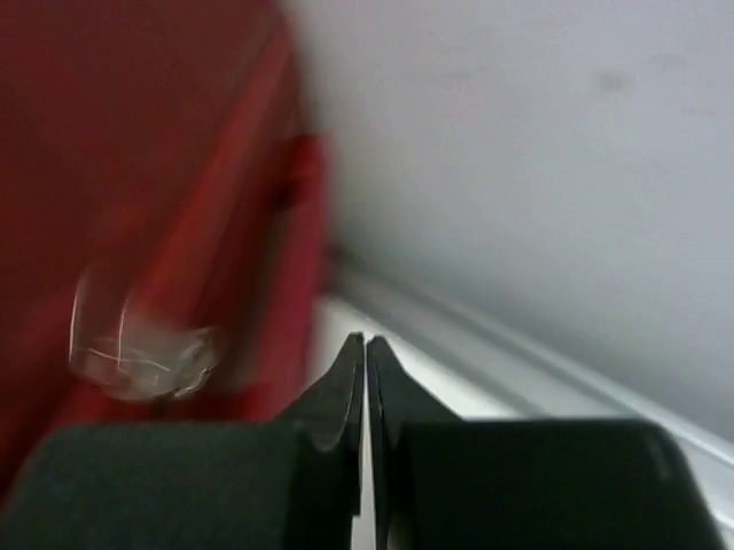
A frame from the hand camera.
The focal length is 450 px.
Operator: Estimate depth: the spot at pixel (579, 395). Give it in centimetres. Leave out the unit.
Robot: 25.6
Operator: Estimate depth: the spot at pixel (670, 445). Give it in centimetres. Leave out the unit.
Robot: 3.3
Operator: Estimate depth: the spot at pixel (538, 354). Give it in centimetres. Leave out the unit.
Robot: 28.5
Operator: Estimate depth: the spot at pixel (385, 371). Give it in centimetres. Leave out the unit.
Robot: 10.5
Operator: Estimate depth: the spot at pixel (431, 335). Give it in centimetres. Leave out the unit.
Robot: 29.9
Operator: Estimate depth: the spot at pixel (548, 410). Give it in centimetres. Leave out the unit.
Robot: 24.7
